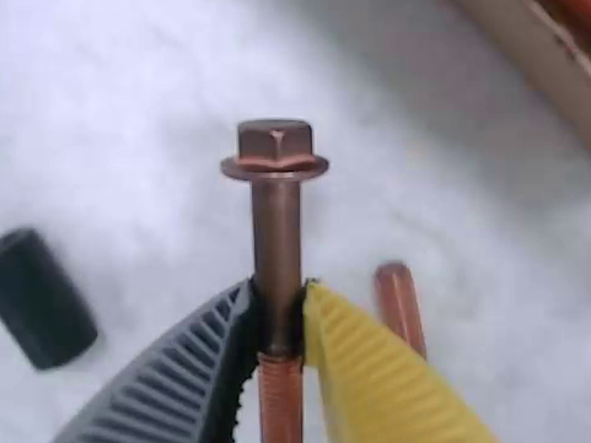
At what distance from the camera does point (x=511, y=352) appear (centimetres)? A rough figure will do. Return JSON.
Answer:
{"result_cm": 15}
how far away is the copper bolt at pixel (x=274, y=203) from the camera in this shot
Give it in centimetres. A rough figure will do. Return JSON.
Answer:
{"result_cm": 11}
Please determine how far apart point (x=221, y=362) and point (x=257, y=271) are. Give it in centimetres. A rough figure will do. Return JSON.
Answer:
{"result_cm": 2}
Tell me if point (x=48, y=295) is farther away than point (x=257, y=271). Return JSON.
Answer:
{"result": true}
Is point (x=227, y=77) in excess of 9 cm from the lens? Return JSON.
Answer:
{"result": true}
